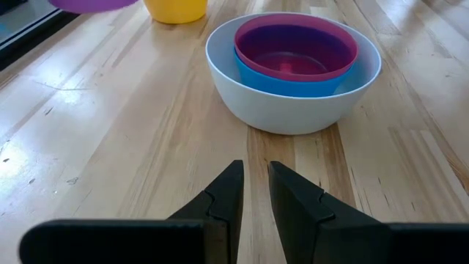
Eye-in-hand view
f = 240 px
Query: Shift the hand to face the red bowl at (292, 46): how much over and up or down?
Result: 5.5 cm right; 5.7 cm up
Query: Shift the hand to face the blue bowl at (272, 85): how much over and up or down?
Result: 2.0 cm right; 2.6 cm up
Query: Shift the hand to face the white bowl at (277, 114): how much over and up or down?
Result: 2.2 cm right; 0.6 cm up
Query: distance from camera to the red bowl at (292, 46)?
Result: About 28.3 cm
